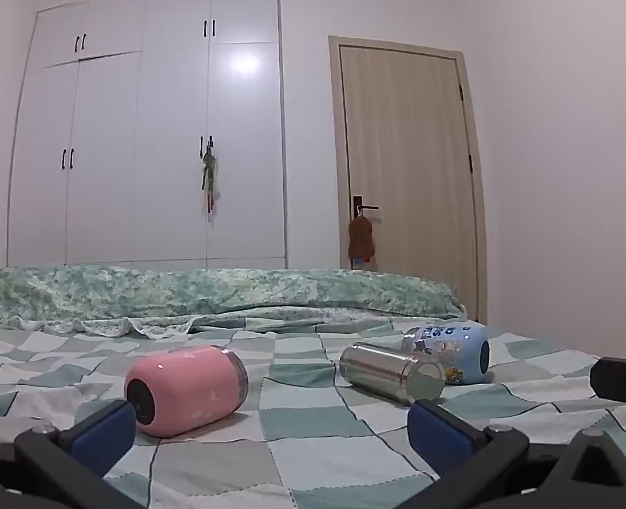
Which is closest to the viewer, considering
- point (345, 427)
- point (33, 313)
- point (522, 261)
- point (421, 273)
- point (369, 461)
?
point (369, 461)

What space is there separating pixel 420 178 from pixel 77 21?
2.565 metres

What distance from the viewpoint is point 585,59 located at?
1.576 meters

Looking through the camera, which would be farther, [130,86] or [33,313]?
[130,86]

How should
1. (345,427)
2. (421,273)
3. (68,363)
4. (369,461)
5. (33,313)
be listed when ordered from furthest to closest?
(421,273) > (33,313) > (68,363) > (345,427) > (369,461)

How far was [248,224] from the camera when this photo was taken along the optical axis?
2375 mm

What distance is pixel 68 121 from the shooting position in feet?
7.537

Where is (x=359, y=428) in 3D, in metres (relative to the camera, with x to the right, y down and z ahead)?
(0.048, 0.169, 0.395)

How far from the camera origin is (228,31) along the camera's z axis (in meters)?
2.467

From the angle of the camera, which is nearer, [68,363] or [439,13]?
[68,363]

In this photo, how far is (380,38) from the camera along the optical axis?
2593 mm

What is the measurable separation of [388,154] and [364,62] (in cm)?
64.4

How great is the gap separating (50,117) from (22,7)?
3.165 ft

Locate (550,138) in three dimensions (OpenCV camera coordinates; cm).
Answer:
(124.8, -63.0, 193.8)

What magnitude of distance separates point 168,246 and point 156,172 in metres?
0.447

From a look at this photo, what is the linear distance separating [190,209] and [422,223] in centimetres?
135.1

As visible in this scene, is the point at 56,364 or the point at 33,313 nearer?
the point at 56,364

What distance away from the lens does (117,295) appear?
1200mm

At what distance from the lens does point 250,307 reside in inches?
44.53

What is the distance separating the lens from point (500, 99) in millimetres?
2373

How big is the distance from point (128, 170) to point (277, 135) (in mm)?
895

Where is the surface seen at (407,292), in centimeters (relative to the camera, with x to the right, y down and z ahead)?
(28.4, 11.1, 126.6)

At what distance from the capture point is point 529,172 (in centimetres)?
216.0
